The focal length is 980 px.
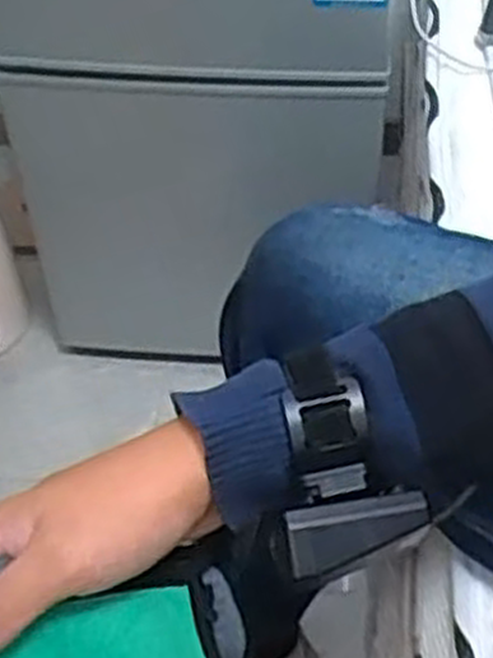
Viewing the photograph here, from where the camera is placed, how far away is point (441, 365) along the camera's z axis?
0.443m

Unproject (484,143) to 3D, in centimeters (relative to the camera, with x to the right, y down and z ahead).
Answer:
(20.1, -15.6, 81.1)

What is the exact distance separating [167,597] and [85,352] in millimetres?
848

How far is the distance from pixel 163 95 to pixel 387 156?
0.764 feet

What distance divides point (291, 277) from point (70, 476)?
180 millimetres

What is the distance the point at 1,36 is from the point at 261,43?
10.46 inches

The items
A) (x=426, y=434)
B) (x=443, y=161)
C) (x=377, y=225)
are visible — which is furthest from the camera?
(x=443, y=161)

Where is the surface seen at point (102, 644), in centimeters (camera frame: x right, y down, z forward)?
(-6.2, 13.7, 44.5)

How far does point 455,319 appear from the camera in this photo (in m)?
0.457

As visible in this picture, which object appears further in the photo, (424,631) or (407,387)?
(424,631)

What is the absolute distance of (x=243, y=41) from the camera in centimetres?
102.5

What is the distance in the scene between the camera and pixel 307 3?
99.7cm

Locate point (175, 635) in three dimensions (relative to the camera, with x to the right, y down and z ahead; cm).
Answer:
(-3.1, 13.8, 45.6)

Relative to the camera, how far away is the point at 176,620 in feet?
1.513

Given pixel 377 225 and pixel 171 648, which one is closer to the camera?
pixel 171 648

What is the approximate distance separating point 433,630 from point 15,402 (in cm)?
80.2

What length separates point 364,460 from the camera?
44.6cm

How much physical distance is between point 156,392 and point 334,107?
1.498 feet

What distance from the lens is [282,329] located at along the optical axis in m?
0.549

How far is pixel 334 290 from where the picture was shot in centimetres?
54.2

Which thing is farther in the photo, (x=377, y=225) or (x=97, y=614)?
(x=377, y=225)

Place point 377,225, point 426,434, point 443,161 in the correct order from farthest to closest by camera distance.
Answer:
1. point 443,161
2. point 377,225
3. point 426,434

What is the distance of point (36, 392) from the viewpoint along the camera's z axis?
127.0 cm
